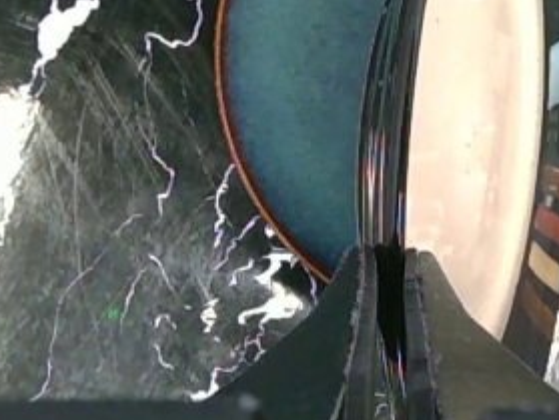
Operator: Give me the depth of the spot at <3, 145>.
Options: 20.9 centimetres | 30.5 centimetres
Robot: 30.5 centimetres
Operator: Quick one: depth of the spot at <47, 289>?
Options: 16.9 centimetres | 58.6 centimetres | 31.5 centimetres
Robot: 31.5 centimetres
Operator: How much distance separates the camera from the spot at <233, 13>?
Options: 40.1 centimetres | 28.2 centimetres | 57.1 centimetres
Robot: 28.2 centimetres
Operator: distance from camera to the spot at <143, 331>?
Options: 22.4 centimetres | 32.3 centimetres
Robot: 32.3 centimetres
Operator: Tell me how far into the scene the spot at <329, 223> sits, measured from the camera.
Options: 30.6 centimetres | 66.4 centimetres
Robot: 30.6 centimetres
